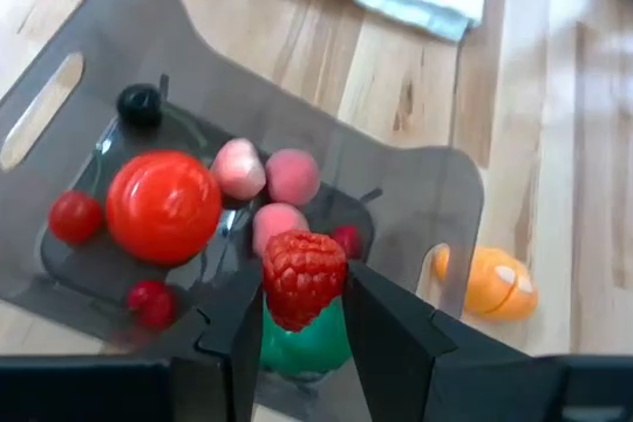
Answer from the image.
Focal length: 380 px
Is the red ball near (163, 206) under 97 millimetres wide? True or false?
true
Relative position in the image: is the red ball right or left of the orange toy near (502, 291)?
left
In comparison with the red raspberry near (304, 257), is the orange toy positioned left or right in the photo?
right
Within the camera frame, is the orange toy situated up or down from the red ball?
down
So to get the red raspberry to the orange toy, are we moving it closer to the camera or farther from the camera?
farther
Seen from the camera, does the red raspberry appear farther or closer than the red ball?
closer
